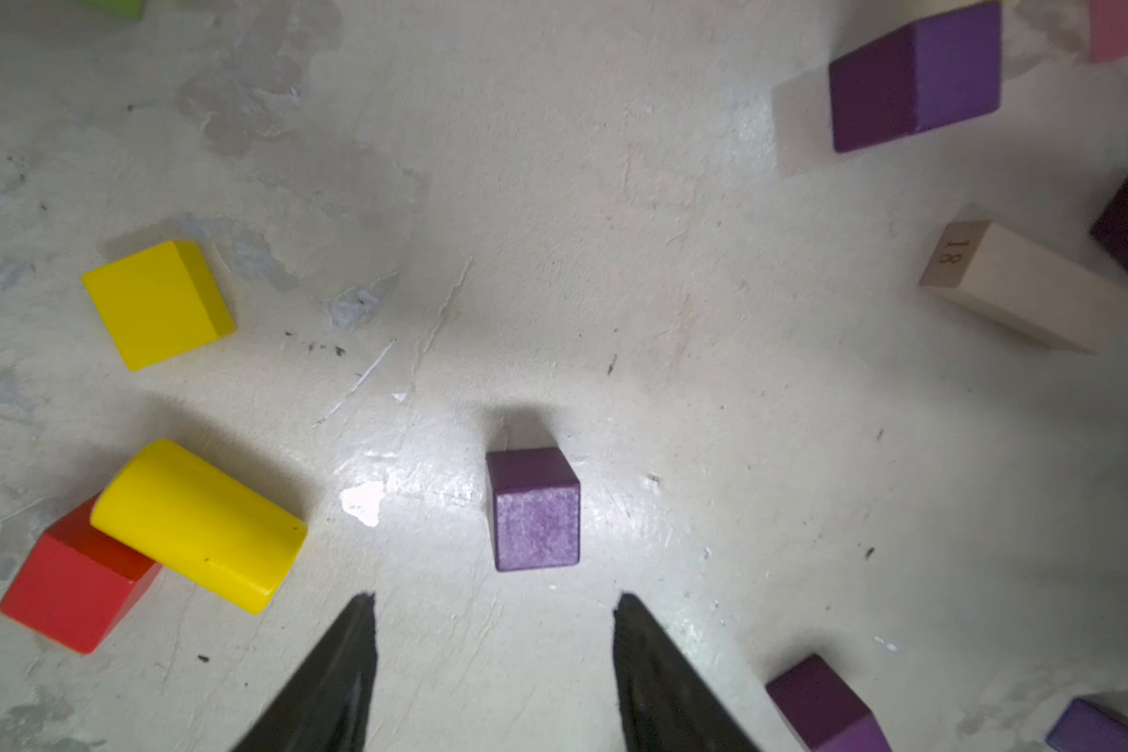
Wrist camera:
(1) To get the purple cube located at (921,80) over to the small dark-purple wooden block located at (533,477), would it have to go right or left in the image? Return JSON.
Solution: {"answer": "left"}
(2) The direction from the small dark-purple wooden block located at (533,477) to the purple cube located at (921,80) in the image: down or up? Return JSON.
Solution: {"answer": "up"}
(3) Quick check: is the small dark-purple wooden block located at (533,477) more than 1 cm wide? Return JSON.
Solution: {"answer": true}
